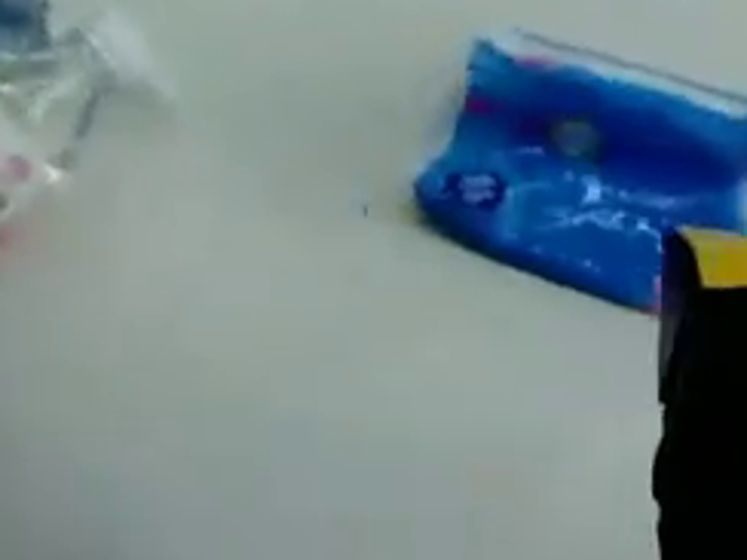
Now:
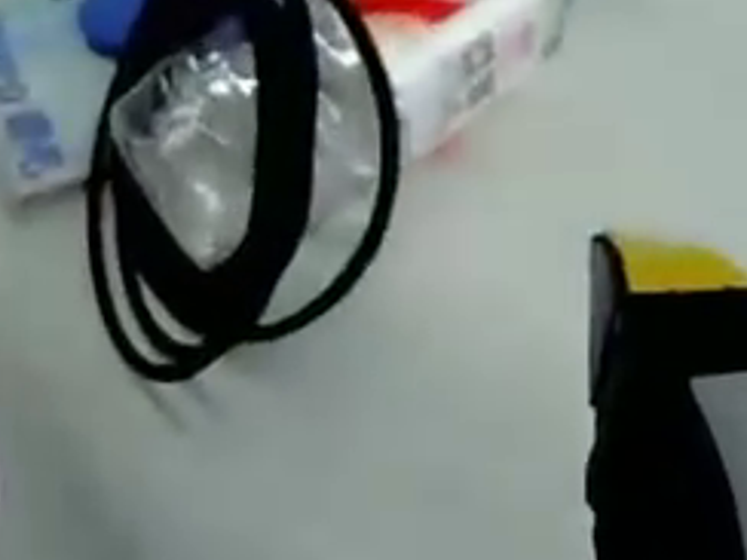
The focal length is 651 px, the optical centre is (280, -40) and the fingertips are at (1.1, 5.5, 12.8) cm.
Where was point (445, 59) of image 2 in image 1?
out of view
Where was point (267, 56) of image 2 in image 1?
out of view
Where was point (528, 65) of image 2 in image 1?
[33, 185]
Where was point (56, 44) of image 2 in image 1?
out of view
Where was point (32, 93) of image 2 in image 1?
out of view
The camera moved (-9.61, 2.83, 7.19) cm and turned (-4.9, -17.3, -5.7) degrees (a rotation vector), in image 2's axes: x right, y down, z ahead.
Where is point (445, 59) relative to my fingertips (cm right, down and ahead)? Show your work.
Same point in image 1: out of view, so can't triangulate
Depth by eye ≈ 14.9 cm
Right of the camera = (x - centre x) × depth / focal length = (445 - 280) × 14.9 / 651 = 3.8 cm
Down from the camera = (y - centre y) × depth / focal length = (59 - (-40)) × 14.9 / 651 = 2.3 cm
From the fingertips = (right, down, depth) - fingertips = (3.8, 2.3, 14.9) - (1.1, 5.5, 12.8) = (2.7, -3.2, 2.1) cm
If I closed now, would that point be between the fingertips? no
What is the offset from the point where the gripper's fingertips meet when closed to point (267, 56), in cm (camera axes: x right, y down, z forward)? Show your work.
Same point in image 1: out of view, so can't triangulate
Depth by eye ≈ 13.7 cm
Right of the camera = (x - centre x) × depth / focal length = (267 - 280) × 13.7 / 651 = -0.3 cm
Down from the camera = (y - centre y) × depth / focal length = (56 - (-40)) × 13.7 / 651 = 2.0 cm
From the fingertips = (right, down, depth) - fingertips = (-0.3, 2.0, 13.7) - (1.1, 5.5, 12.8) = (-1.4, -3.5, 0.9) cm
If I closed now, would that point be between the fingertips? no
